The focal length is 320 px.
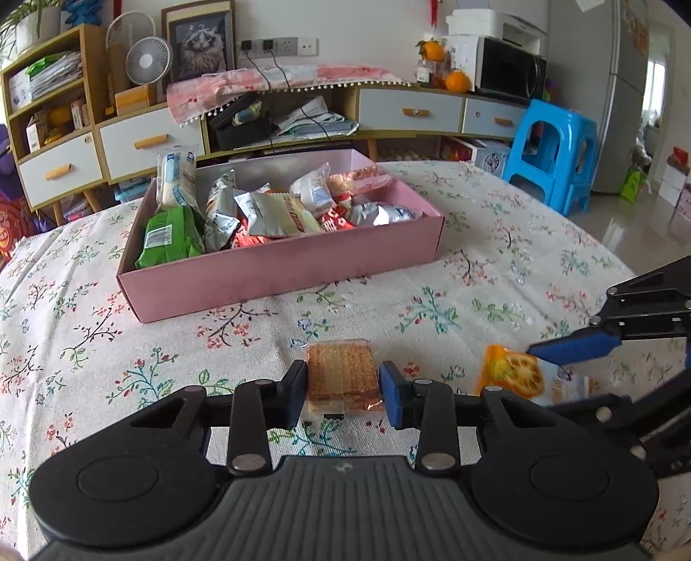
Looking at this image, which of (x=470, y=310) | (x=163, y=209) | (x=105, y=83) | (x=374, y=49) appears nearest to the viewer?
(x=470, y=310)

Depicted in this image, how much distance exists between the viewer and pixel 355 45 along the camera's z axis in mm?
1060

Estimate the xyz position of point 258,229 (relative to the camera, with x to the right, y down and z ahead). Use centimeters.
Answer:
(-5.8, -4.4, 21.1)

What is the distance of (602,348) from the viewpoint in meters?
0.145

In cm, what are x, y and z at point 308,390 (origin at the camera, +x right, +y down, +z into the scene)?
(-1.6, 4.6, 14.9)

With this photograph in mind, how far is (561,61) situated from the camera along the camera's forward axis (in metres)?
1.075

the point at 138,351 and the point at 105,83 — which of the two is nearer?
the point at 138,351

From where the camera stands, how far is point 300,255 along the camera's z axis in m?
0.219

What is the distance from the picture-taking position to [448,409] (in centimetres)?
8.1

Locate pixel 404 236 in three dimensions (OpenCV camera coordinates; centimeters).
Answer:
(4.8, -4.4, 24.3)

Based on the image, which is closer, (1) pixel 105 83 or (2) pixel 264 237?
(2) pixel 264 237

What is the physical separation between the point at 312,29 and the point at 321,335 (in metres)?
1.336

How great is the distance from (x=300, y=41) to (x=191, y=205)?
117.3 centimetres

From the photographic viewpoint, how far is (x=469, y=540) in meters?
0.038

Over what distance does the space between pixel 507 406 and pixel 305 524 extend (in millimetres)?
70

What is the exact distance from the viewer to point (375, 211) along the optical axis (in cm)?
25.6

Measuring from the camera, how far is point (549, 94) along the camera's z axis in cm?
111.7

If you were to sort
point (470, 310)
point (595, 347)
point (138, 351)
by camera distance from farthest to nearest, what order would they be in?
1. point (470, 310)
2. point (138, 351)
3. point (595, 347)

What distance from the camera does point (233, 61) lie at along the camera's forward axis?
3.092 feet

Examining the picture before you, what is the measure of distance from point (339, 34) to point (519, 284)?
1317 mm

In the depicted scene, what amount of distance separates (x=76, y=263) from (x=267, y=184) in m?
0.235

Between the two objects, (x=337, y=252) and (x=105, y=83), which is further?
(x=105, y=83)

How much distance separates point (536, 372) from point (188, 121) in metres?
1.086
